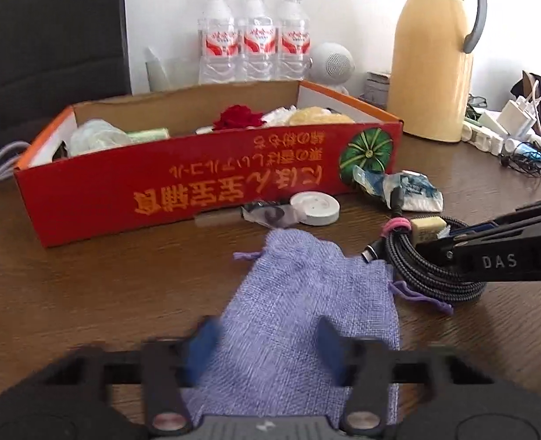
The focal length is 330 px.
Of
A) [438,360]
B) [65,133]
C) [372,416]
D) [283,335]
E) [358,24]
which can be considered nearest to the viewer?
[372,416]

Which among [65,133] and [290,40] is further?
[290,40]

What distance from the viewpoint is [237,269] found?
0.693 ft

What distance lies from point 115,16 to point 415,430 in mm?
472

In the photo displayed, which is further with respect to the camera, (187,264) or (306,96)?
(306,96)

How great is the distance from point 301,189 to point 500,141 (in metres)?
0.416

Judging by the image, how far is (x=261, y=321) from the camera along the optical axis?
0.165 meters

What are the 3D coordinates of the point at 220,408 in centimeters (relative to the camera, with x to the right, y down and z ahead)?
(-2.1, 7.8, 12.0)

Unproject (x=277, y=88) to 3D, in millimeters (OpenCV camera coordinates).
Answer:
(11, -189, 451)

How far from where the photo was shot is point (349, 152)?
27.7 centimetres

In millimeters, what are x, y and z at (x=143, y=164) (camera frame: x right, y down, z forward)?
(-89, -40, 218)

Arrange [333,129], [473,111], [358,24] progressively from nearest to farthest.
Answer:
[333,129] → [358,24] → [473,111]

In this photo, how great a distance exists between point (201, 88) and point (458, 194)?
1.131 ft

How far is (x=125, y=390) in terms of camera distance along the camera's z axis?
129 millimetres

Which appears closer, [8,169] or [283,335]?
[283,335]

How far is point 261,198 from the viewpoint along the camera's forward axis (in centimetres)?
27.2

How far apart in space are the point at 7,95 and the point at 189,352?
46.6 cm

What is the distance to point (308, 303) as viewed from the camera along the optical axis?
17.4 cm

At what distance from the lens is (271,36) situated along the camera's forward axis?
0.480 metres

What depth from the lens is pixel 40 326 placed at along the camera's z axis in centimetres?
15.8

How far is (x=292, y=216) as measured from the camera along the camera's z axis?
25.4 centimetres

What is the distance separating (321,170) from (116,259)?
17.8cm

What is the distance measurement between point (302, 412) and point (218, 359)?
0.155 ft
